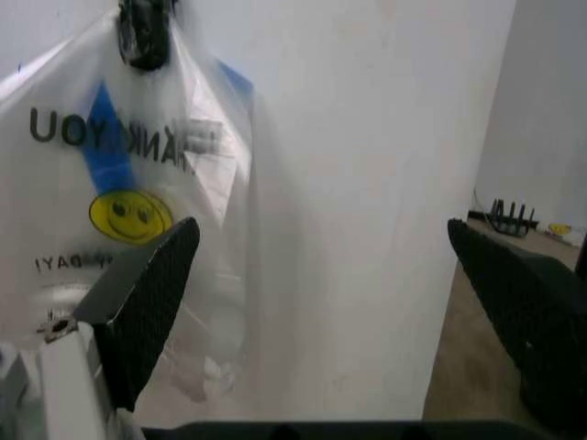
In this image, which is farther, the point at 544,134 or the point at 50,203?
the point at 544,134

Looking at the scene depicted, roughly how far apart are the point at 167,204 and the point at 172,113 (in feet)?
0.298

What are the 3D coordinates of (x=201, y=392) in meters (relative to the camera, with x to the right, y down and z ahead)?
(-0.118, 0.169, 0.394)

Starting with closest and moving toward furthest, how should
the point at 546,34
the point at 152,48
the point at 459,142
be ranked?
1. the point at 152,48
2. the point at 459,142
3. the point at 546,34

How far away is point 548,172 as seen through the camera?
6.895 feet

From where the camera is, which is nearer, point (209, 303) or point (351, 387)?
point (209, 303)

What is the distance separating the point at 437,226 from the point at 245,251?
289 mm

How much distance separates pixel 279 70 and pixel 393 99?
163mm

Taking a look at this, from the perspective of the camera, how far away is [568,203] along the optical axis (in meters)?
2.119

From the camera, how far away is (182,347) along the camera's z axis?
1.329ft

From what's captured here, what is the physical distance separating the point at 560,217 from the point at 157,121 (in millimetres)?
2770

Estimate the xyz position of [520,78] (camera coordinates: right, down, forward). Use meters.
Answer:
(1.549, -0.727, 1.977)

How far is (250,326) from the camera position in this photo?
47.3cm

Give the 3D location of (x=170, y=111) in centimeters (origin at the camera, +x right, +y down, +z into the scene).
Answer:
(-15.5, -10.8, 38.5)

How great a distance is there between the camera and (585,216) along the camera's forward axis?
2.122 metres

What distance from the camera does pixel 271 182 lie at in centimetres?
43.4

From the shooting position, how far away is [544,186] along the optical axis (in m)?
2.122

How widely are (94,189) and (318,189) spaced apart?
308 mm

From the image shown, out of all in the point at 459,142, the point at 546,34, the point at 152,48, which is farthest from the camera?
the point at 546,34

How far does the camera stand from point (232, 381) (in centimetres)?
40.2

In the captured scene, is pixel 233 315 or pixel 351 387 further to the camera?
pixel 351 387

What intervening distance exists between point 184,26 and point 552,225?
2720 mm

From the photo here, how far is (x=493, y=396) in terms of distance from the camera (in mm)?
793
